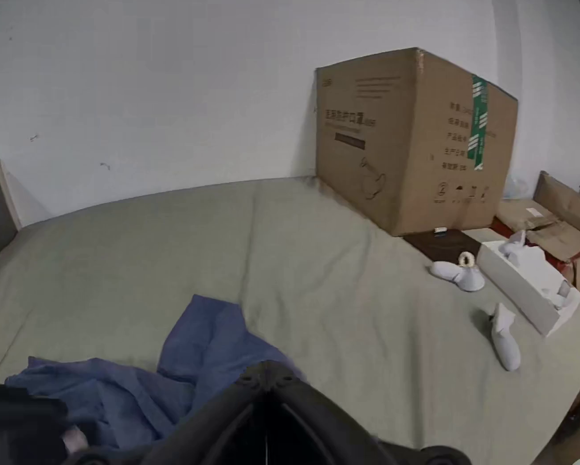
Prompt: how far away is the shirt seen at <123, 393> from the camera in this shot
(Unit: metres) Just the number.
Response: 0.223

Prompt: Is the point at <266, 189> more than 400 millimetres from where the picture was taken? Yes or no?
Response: Yes.

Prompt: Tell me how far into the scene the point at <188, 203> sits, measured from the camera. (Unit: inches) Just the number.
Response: 32.7

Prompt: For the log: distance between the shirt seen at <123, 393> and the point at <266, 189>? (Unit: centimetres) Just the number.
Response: 81.7

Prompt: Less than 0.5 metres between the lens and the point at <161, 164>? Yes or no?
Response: No.

